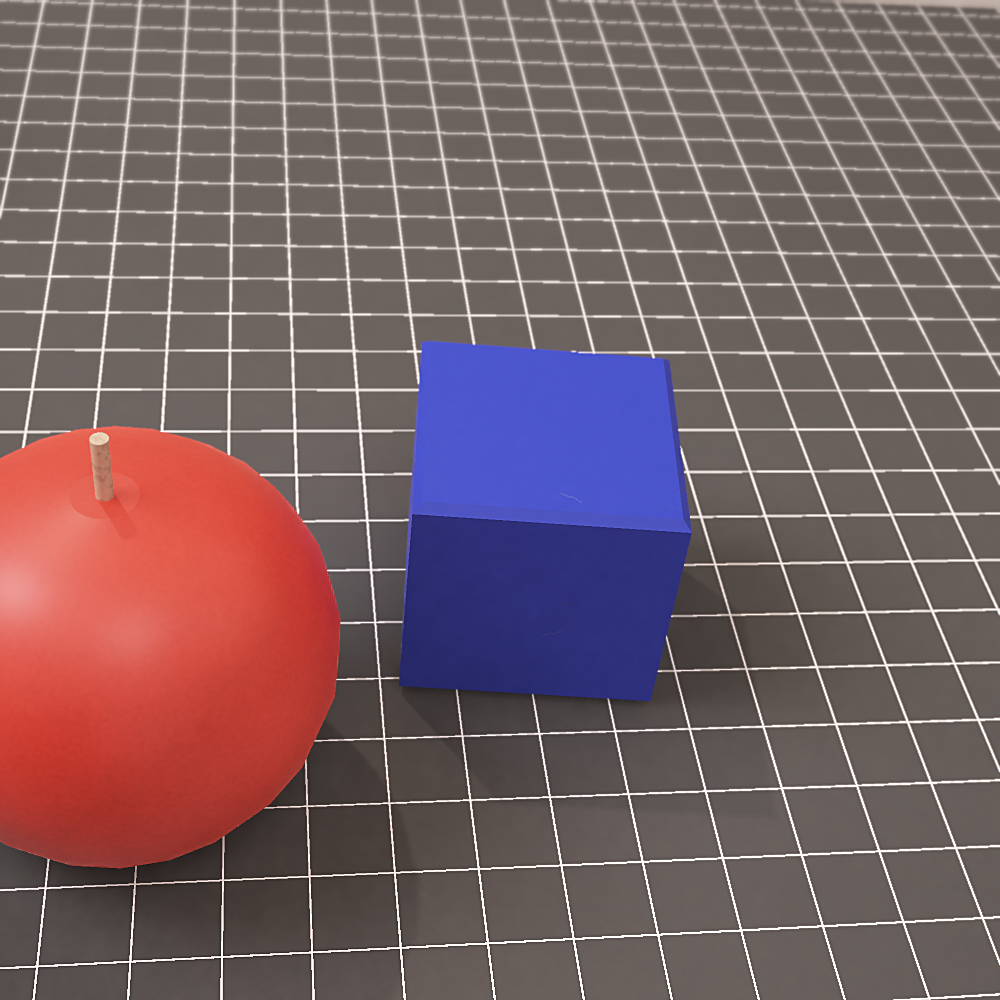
Prompt: What distance is the spot at (647, 218) from the camera at? A rough figure will do.
Response: approximately 0.39 meters

Prompt: How far off is the cube located at (542, 522) from whoever took this picture? A rough figure will do.
Response: approximately 0.25 meters

Prompt: What's the depth of the spot at (639, 628) in this frame? A rough figure will do.
Response: approximately 0.26 meters

Prompt: Could you estimate how far the spot at (294, 500) is from the camera? A rough figure will do.
Response: approximately 0.31 meters

Prompt: Along the viewing direction, how far away is the spot at (218, 491)? A rough figure will do.
Response: approximately 0.22 meters

Prompt: Distance of the spot at (190, 797) from the lens? A rough figure will do.
Response: approximately 0.21 meters

